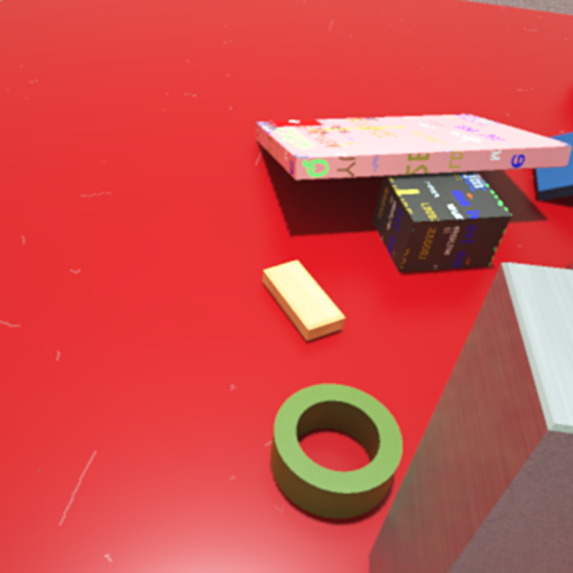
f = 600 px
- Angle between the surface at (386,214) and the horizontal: 90°
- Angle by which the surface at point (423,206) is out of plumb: 90°
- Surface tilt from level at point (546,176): 27°
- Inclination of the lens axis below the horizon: 42°
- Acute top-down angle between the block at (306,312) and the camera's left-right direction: 61°
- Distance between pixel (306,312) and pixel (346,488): 0.10m
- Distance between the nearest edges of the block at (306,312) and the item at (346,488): 0.04m
